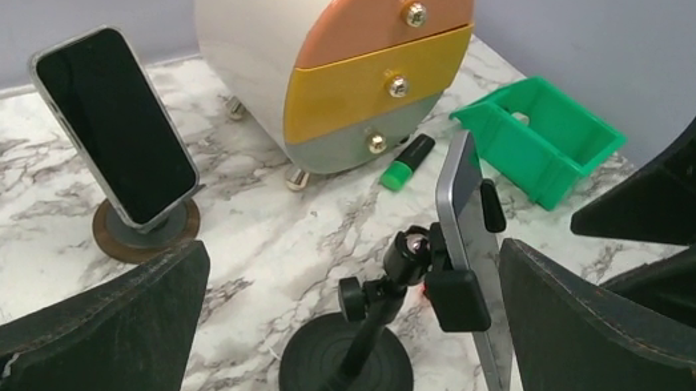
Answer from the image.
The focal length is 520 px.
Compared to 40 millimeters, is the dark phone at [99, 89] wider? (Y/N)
Y.
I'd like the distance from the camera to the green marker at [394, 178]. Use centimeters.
~58.6 centimeters.
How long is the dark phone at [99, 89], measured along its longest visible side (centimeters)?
~14.4 centimeters.
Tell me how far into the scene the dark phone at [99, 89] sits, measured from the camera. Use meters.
~0.383 meters.
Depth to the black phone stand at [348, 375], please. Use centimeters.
~42.0 centimeters.
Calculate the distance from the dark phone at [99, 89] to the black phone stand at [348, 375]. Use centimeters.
~29.1 centimeters.
